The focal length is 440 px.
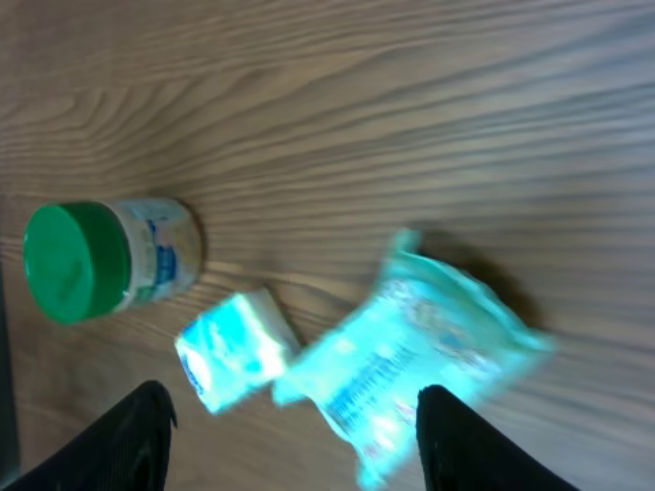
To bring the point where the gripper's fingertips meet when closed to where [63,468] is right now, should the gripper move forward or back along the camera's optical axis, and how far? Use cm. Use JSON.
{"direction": "back", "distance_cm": 3.7}

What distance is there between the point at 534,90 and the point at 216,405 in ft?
0.783

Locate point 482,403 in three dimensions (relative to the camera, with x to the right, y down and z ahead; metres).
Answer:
(0.076, 0.077, 0.221)

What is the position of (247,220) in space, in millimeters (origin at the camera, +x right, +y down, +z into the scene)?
(-50, -16, 273)

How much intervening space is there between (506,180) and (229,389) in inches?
7.45

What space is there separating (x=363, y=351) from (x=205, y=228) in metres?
0.140

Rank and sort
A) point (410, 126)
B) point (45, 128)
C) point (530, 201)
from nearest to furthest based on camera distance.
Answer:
point (530, 201) < point (410, 126) < point (45, 128)

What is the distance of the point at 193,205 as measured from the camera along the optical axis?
0.293 meters

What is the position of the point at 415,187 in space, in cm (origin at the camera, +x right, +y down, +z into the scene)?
(4.3, -2.9, 22.1)

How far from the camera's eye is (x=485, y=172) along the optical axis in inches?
8.10

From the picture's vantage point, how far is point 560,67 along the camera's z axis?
7.36 inches

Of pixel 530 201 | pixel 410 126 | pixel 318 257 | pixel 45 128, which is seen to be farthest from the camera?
pixel 45 128

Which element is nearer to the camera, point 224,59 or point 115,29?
point 224,59

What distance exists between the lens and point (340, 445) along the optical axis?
0.263 meters

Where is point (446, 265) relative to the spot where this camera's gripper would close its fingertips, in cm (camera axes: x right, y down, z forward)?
(6.0, -2.5, 11.1)

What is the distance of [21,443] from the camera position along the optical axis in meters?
0.456

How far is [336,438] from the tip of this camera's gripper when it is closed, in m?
0.187

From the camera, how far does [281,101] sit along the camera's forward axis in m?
0.251

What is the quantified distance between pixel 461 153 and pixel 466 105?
22 millimetres

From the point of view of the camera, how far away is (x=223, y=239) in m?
0.285

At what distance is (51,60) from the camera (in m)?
0.347

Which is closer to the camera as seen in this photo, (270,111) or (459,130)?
(459,130)

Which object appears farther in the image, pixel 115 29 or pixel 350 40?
pixel 115 29

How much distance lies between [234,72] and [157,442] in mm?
230

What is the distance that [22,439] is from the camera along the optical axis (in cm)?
45.3

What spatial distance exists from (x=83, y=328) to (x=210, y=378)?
17.5cm

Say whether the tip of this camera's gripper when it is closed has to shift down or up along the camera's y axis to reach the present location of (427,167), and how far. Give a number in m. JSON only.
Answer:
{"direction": "up", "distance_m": 0.073}
